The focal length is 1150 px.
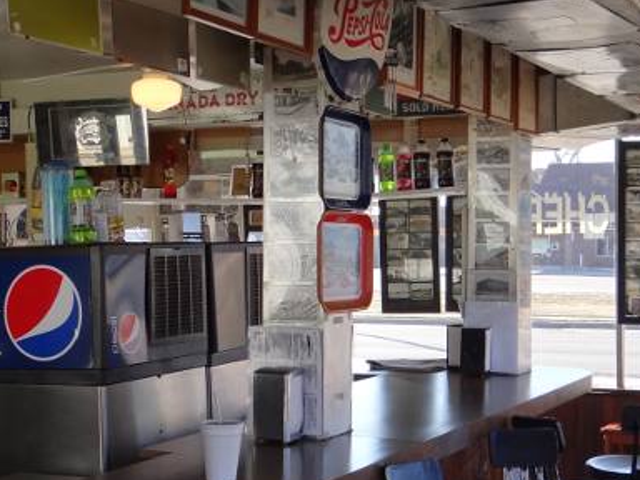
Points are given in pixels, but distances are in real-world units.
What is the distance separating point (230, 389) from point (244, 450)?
2.02 feet

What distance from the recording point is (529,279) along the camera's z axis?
6177mm

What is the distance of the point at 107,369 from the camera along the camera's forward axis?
11.5 ft

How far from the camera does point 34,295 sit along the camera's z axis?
3.57 metres

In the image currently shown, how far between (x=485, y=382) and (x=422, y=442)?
186 centimetres

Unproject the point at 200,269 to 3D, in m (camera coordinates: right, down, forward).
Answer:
(-0.42, 0.10, 4.06)

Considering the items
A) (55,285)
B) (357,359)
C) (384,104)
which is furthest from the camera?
(357,359)

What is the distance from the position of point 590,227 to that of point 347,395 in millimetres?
5157

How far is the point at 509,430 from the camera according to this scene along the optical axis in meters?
4.01

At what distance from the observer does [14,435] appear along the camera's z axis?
358 cm

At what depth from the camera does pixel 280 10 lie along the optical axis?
11.3 feet

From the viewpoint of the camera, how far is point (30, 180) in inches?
339

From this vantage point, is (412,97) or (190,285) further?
(412,97)

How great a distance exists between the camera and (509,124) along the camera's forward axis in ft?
19.6

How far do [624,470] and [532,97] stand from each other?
2.15 m

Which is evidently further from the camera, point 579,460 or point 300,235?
point 579,460

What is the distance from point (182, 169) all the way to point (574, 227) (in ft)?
10.8

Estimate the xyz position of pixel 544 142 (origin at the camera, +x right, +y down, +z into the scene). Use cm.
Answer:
(136, -59, 696)

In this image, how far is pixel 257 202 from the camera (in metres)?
7.76

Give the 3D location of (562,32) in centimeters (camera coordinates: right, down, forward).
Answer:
(89, -76, 424)

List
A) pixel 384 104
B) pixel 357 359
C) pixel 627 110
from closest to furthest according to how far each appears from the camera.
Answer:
pixel 384 104 < pixel 627 110 < pixel 357 359

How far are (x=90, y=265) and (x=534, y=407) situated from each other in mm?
2254

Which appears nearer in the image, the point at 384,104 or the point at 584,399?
the point at 384,104
